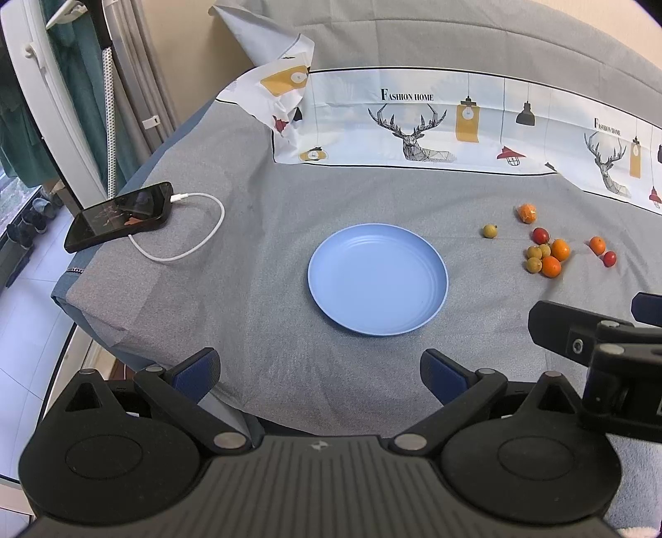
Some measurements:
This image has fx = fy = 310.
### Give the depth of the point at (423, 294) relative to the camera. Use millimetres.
Somewhere near 415 millimetres.

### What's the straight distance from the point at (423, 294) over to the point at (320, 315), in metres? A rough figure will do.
roughly 0.15 metres

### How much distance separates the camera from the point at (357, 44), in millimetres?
Maybe 555 millimetres.

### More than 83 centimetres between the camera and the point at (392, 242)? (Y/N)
N

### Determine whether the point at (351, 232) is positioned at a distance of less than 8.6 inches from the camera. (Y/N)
N

